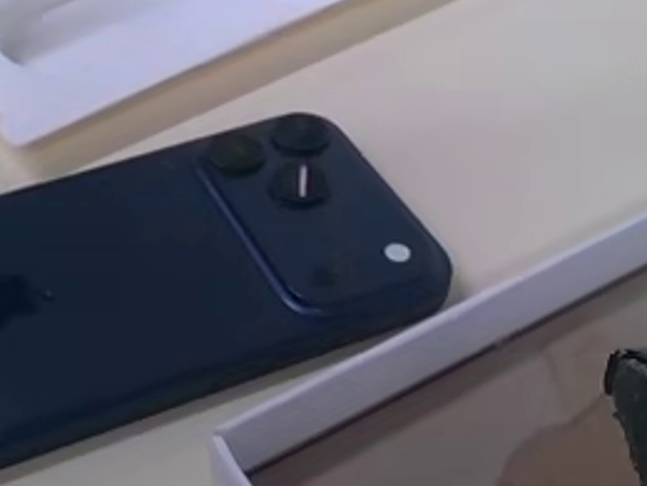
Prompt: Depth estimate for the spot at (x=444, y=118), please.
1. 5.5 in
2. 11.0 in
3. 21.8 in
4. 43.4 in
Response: 2

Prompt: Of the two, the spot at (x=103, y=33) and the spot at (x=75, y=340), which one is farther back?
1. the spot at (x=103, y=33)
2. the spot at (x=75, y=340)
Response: 1

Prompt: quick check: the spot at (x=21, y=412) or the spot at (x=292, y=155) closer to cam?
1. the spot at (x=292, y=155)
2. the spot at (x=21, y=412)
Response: 2

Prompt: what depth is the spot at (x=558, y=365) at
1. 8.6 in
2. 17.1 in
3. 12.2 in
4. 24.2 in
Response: 1

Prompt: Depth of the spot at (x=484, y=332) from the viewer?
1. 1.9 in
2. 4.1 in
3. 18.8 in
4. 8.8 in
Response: 4

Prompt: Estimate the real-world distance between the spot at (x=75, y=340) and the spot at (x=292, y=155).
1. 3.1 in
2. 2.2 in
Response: 1

